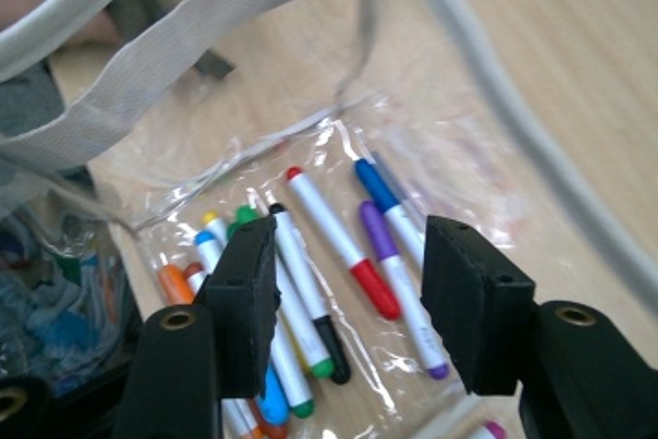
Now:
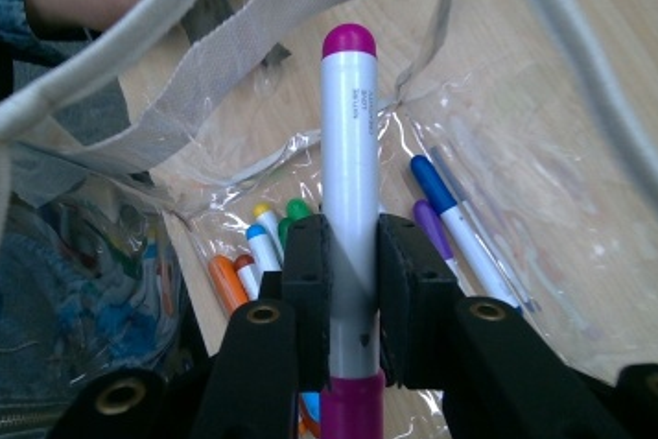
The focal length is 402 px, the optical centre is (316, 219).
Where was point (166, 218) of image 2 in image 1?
[111, 227]
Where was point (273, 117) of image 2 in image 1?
[219, 127]
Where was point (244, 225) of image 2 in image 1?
[192, 233]
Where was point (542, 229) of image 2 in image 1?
[480, 221]
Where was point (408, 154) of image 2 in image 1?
[351, 158]
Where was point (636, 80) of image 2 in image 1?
[552, 83]
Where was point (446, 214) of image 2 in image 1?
[390, 213]
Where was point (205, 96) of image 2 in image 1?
[138, 96]
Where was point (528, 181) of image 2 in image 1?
[463, 178]
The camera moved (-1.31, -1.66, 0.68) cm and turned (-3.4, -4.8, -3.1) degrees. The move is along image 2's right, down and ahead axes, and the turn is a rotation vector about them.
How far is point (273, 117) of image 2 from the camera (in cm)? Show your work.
Same point in image 1: (219, 127)
Lens distortion: small
Corrected for the turn = (219, 127) rotated by (3.4, 4.8, 3.1) degrees = (258, 99)
Shift in y = 99 − 117 = -18 px
Pixels from centre = 99 − 219 = -120 px
Depth = (focal length × move down − pixels from centre × move ahead) / shift = (402 × (-1.66) − (-120) × 0.68) / (-18) = (-667.32 − (-81.6)) / (-18) = -585.72 / (-18) = 32.5 cm
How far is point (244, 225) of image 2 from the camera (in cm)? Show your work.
Same point in image 1: (192, 233)
Lens distortion: small
Corrected for the turn = (192, 233) rotated by (3.4, 4.8, 3.1) degrees = (228, 203)
Shift in y = 203 − 225 = -22 px
Pixels from centre = 203 − 219 = -16 px
Depth = (focal length × move down − pixels from centre × move ahead) / shift = (402 × (-1.66) − (-16) × 0.68) / (-22) = (-667.32 − (-10.88)) / (-22) = -656.44 / (-22) = 29.8 cm
